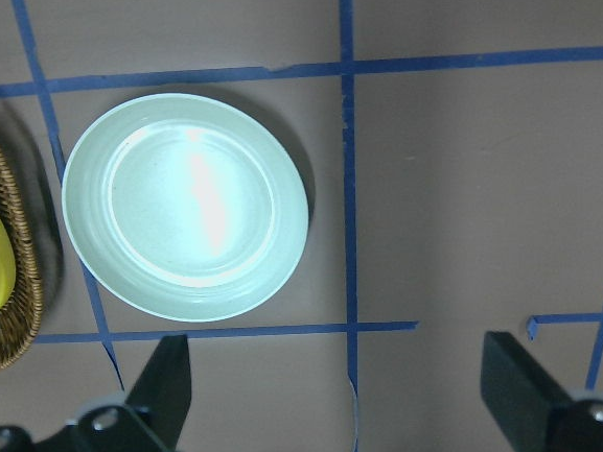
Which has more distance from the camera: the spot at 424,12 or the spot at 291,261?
the spot at 291,261
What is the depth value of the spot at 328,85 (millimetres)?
376 mm
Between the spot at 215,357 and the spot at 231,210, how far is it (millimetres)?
159 mm
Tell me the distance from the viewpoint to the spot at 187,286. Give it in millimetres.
434 mm
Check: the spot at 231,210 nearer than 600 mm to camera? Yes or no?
yes
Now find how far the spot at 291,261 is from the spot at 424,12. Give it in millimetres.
217 mm
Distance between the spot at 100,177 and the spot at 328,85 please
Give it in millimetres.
197 mm
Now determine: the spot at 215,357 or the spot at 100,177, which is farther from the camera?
the spot at 215,357
